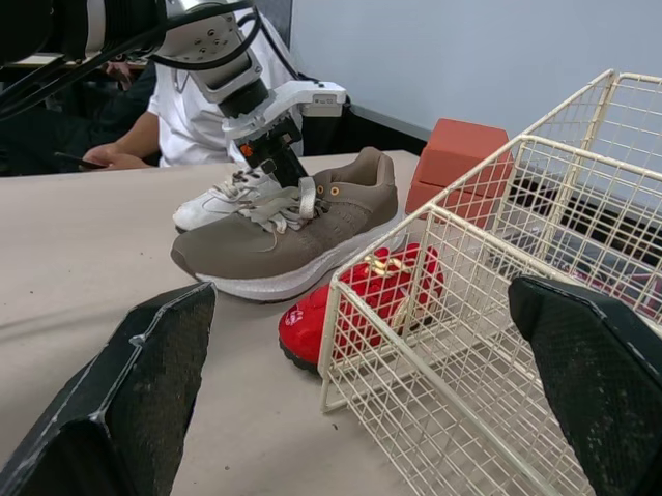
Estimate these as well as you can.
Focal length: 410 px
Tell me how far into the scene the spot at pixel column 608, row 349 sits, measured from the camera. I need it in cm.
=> 6.7 cm
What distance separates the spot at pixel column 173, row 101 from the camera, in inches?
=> 35.7 in
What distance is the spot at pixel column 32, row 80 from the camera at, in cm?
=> 24.1 cm
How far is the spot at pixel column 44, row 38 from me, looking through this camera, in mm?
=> 210 mm
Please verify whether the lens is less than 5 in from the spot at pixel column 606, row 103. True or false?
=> false
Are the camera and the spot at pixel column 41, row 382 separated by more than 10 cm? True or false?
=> true
